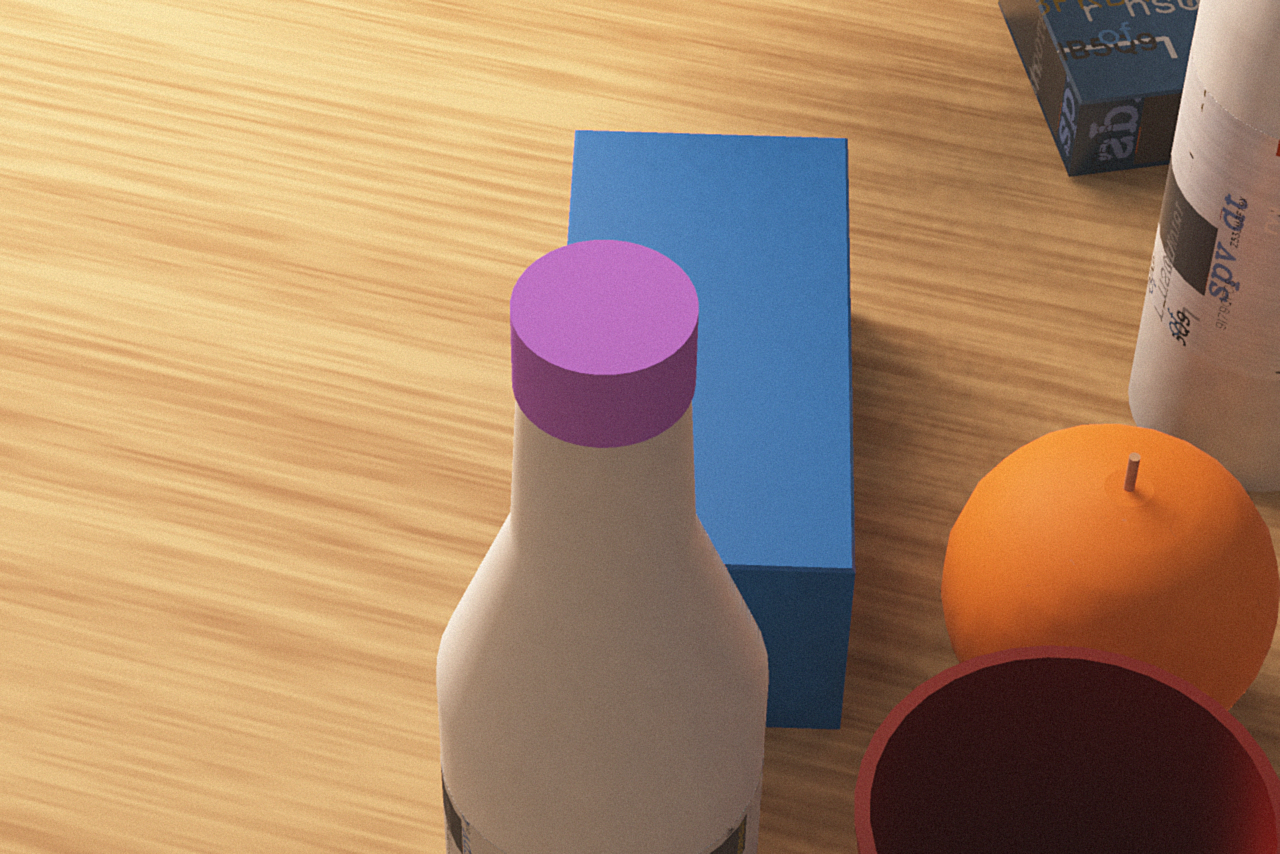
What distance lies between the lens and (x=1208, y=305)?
29.30 inches

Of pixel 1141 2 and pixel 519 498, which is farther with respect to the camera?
pixel 1141 2

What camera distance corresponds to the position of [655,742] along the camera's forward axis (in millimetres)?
543

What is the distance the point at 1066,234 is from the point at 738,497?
0.182m

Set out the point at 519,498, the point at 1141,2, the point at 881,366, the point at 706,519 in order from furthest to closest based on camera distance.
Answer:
the point at 1141,2
the point at 881,366
the point at 706,519
the point at 519,498

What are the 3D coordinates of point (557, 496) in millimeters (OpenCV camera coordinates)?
(-13, 11, 513)

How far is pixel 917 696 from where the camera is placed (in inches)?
24.33

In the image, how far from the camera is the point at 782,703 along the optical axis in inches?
28.45

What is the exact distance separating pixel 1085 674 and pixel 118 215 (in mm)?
332

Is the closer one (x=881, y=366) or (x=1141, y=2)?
(x=881, y=366)

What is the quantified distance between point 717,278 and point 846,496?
0.074 meters

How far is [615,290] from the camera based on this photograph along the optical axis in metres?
0.501

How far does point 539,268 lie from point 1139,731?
0.634 ft

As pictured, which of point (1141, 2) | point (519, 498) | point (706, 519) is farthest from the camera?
point (1141, 2)

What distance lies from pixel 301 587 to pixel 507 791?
0.214 metres

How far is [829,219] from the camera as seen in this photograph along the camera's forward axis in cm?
76.1

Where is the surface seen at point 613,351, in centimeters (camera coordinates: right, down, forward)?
(-0.4, -1.2, 49.2)

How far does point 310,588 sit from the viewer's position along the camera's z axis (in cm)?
75.7

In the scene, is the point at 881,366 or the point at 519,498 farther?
the point at 881,366

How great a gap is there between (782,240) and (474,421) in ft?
0.313

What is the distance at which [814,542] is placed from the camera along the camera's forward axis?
0.692m

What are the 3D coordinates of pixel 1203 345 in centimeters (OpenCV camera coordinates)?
(13.5, -2.0, 75.3)

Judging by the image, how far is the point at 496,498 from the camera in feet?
2.549
